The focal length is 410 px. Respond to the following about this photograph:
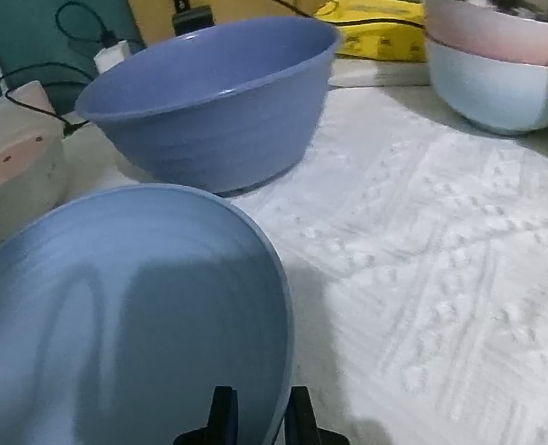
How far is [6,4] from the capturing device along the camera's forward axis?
0.34 metres

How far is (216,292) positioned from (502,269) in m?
0.14

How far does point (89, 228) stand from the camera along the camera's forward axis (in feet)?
0.67

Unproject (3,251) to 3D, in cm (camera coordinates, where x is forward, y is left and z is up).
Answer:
(19.4, 15.0, -1.1)

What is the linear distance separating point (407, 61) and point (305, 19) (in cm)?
12.5

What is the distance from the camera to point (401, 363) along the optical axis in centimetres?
15.2

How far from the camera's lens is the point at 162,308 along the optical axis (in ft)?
0.58

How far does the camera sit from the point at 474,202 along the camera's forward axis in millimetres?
216

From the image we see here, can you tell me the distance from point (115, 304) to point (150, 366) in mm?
41

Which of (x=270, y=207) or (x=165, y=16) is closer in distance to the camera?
(x=270, y=207)

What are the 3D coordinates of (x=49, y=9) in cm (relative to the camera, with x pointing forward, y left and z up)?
(37.5, 24.6, 25.4)

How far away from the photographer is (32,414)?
0.15 m

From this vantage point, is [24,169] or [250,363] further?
[24,169]

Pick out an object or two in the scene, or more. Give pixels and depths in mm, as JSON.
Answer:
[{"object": "white textured tabletop", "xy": [497, 321], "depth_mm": 156}, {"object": "stacked pastel bowls", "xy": [497, 67], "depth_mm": 214}]

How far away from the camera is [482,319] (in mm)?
158

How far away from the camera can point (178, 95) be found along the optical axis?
0.997 feet

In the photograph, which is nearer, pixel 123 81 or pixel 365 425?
pixel 365 425

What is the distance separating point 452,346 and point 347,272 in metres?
0.06
